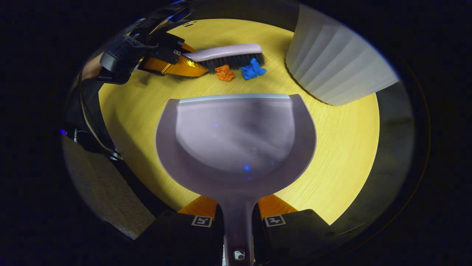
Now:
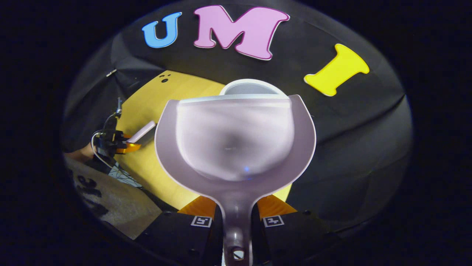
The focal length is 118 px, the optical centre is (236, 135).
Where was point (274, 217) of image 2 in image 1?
on the gripper
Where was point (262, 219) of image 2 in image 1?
on the gripper
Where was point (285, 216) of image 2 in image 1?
on the gripper
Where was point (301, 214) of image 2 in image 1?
on the gripper
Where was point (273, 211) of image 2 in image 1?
on the gripper
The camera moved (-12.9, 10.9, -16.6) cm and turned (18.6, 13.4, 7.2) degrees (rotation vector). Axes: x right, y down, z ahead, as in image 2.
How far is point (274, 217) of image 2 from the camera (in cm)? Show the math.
Same point in image 1: it moves with the camera, so can't triangulate
Estimated depth ≈ 6.5 cm
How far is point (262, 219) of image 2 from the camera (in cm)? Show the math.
Same point in image 1: it moves with the camera, so can't triangulate
Estimated depth ≈ 6.6 cm
